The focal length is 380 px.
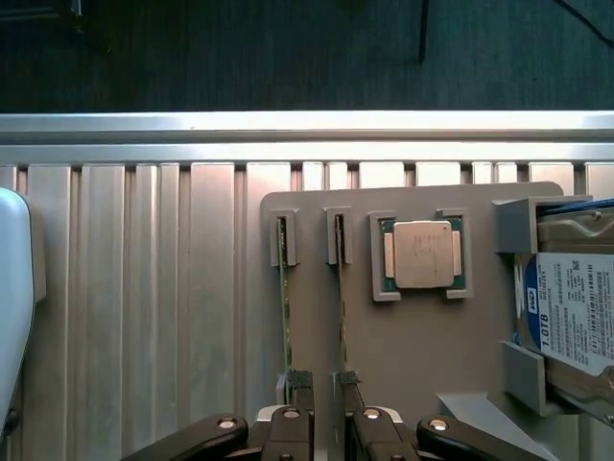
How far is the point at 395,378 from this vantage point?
253mm

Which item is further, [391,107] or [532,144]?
[391,107]

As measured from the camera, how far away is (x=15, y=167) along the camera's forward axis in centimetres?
27.2

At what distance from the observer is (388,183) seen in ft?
0.874

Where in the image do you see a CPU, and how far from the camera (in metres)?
[422, 254], 0.243 metres

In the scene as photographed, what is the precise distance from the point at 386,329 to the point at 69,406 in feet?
0.753

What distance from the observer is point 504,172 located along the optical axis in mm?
266

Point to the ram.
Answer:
(341, 299)

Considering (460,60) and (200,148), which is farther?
(460,60)

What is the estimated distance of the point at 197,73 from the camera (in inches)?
44.71

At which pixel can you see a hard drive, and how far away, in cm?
(576,318), 19.1 cm

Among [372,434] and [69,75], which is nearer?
[372,434]

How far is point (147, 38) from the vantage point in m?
1.143

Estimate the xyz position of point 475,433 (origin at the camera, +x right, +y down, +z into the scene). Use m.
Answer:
(0.039, 0.046, 0.086)

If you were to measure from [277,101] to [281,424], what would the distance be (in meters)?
1.133

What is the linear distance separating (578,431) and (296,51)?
1.141m

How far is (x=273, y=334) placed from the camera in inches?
10.26

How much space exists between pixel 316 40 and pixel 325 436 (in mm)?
1150

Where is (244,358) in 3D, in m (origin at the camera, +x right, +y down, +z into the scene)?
(-0.043, 0.086, 0.263)

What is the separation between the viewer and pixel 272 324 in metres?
0.261
